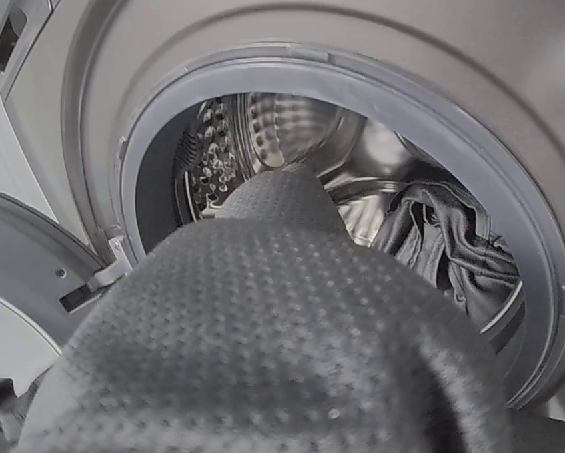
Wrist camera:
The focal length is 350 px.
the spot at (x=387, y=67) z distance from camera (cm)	12.3
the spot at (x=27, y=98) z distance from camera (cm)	27.4
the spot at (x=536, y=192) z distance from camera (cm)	11.9
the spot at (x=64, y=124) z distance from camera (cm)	25.9
